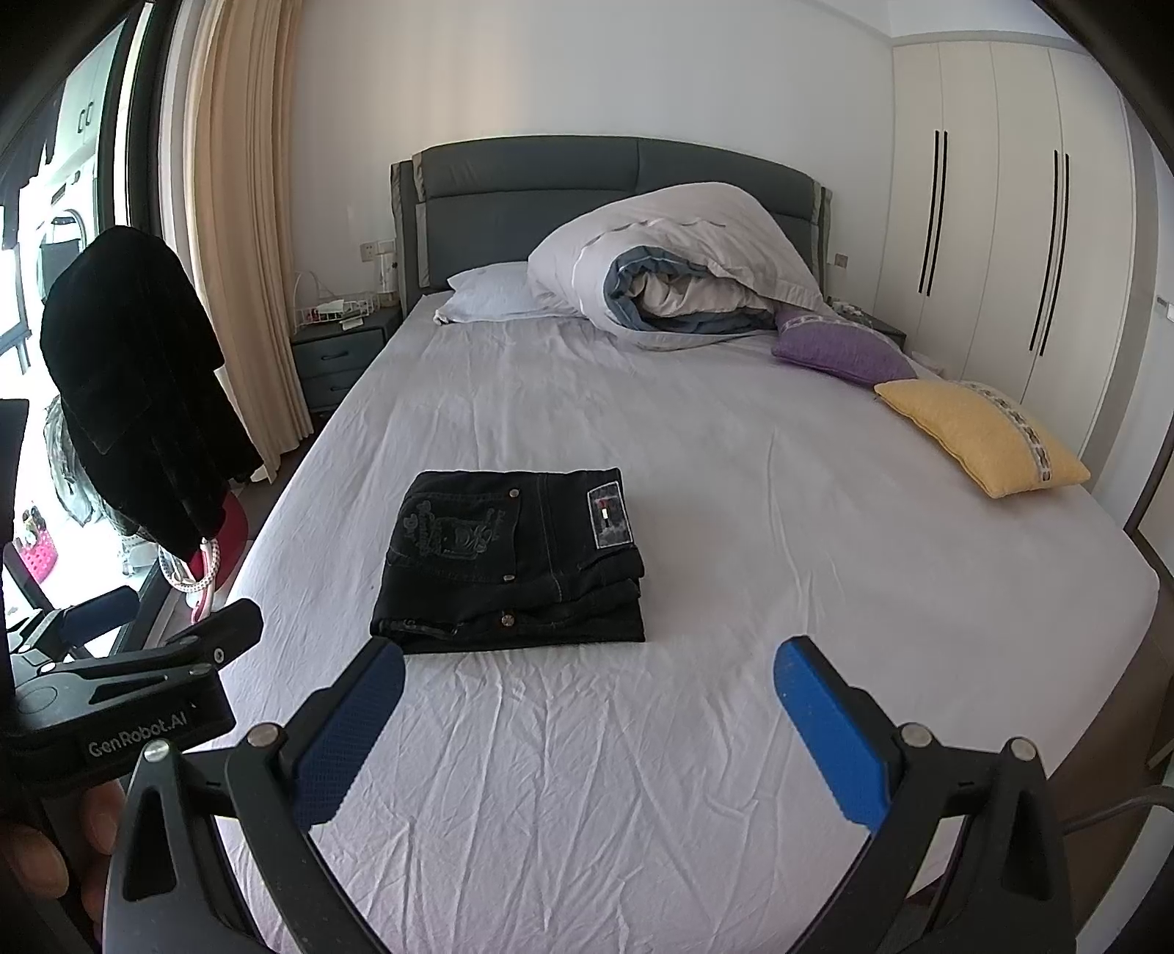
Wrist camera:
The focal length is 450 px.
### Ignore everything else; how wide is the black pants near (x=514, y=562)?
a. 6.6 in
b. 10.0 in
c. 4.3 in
b. 10.0 in

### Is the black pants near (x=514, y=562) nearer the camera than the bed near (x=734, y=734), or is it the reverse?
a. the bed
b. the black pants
a. the bed

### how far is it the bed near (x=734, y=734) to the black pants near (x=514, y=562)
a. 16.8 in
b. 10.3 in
b. 10.3 in

